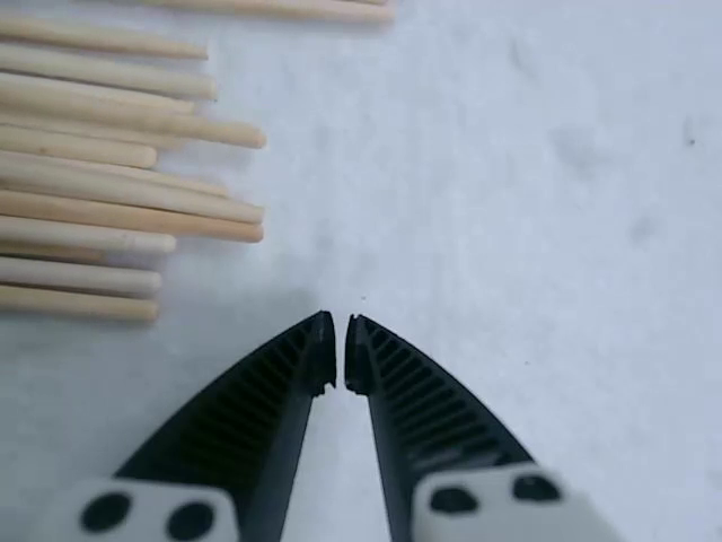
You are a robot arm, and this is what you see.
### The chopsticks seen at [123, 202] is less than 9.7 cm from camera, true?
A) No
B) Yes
A) No

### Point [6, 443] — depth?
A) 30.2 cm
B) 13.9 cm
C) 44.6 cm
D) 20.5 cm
B) 13.9 cm

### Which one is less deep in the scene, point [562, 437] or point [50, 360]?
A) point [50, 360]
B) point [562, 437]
A) point [50, 360]

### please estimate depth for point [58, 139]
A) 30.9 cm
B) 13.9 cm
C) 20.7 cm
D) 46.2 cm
B) 13.9 cm

